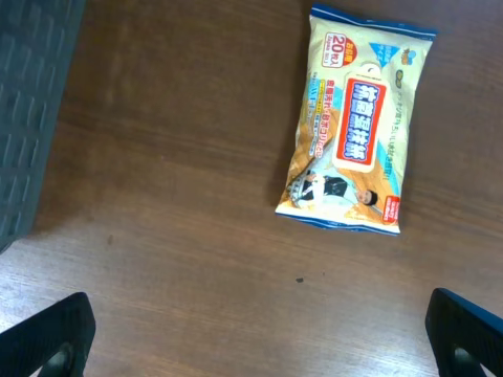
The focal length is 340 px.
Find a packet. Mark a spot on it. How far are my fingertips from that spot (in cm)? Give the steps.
Where the fingertips would meet: pixel (259, 309), depth: about 9.5 cm
Packet: pixel (368, 52), depth: about 35.2 cm
Ahead = object depth - fingertip depth = 35.2 - 9.5 = 25.7 cm
Right of the fingertips: about 11.0 cm
Down from the fingertips: about -17.6 cm
Total distance = sqrt(ahead^2 + right^2 + down^2) = sqrt(25.7^2 + 11.0^2 + (-17.6)^2) = 33.0 cm
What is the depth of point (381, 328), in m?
0.39
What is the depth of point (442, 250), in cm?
38.9
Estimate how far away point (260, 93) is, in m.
0.38
